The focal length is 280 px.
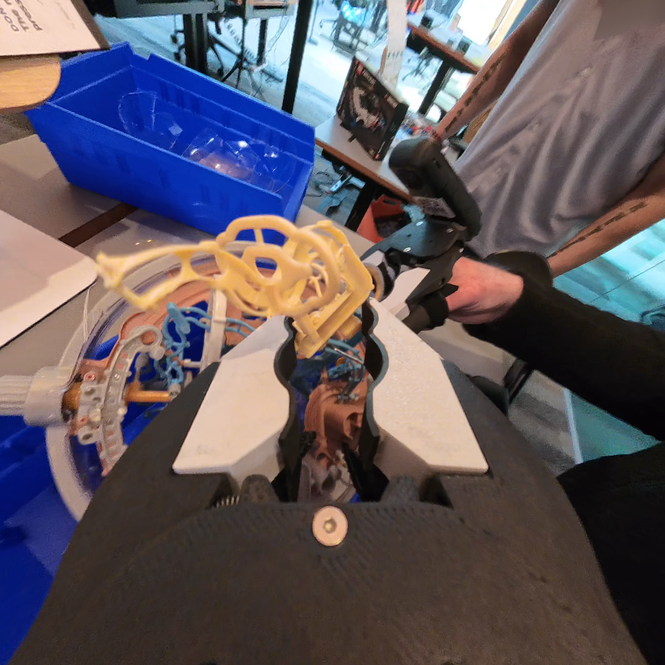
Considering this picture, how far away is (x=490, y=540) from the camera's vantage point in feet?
0.155

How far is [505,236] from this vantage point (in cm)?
77.8

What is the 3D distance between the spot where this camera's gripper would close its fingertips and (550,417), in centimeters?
228.8

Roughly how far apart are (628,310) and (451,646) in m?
4.253

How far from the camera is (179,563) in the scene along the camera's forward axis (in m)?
0.045

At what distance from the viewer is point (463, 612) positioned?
0.040 meters

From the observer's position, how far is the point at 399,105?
1235mm

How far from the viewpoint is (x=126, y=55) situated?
393mm

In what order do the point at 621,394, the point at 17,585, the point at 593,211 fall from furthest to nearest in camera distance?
the point at 593,211
the point at 621,394
the point at 17,585

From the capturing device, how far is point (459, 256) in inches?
10.26

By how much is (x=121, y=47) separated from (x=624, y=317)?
4049 mm

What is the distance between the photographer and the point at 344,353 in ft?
0.590

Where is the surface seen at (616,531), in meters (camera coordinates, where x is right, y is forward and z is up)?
(0.251, 0.247, -0.176)

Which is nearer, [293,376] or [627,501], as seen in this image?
[293,376]

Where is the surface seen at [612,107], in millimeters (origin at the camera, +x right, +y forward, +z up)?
(544, 542, 437)

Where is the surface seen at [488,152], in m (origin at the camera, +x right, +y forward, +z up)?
(0.399, 0.714, 0.461)

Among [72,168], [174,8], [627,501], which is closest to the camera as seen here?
[627,501]

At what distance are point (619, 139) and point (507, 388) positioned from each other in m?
0.576

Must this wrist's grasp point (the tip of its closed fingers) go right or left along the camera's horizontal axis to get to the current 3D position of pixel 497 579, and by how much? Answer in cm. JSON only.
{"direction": "right", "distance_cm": 2.5}

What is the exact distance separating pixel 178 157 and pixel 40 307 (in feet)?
0.661

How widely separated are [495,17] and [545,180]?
18.255 feet

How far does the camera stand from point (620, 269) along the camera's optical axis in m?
3.394

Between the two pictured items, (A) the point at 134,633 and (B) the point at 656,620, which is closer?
(A) the point at 134,633

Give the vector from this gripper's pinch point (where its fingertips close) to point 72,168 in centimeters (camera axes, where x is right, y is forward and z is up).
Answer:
(-31.2, 18.3, 18.2)

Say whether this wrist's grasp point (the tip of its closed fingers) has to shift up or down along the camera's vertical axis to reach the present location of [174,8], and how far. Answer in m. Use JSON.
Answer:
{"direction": "up", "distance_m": 1.885}

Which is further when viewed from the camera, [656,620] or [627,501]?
[627,501]

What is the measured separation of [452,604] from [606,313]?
0.381 meters
